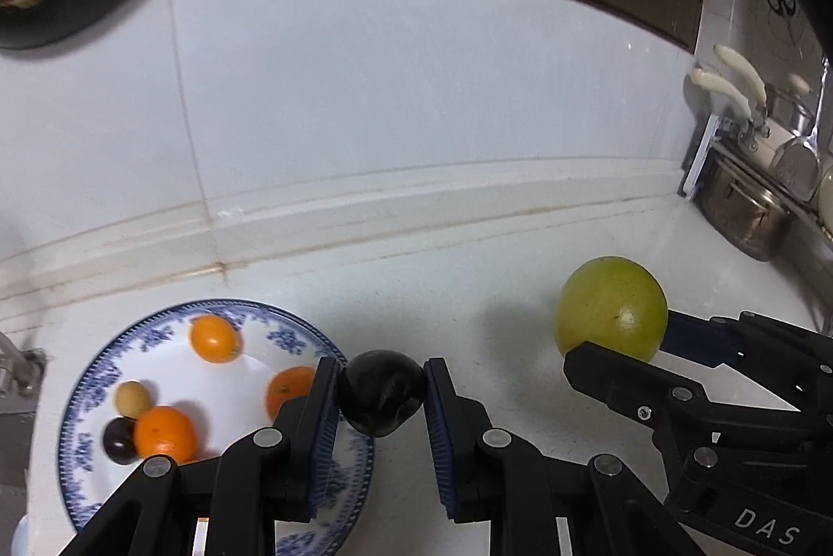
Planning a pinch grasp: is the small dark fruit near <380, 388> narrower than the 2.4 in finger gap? Yes.
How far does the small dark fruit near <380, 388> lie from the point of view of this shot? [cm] 10.5 cm.
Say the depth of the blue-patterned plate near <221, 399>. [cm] 22.3 cm.
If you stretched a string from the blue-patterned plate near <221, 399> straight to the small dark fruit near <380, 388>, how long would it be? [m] 0.167 m.
